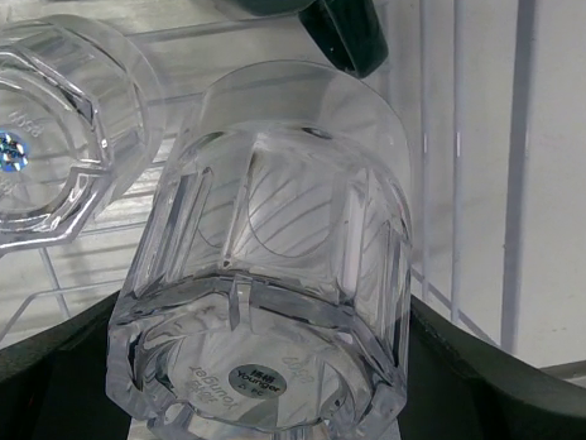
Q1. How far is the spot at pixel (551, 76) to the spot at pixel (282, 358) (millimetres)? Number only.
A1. 262

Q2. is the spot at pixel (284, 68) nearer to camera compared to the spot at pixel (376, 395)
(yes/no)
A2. No

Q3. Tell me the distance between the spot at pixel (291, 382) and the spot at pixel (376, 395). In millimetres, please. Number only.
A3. 18

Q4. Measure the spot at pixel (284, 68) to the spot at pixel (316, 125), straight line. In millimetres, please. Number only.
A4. 29

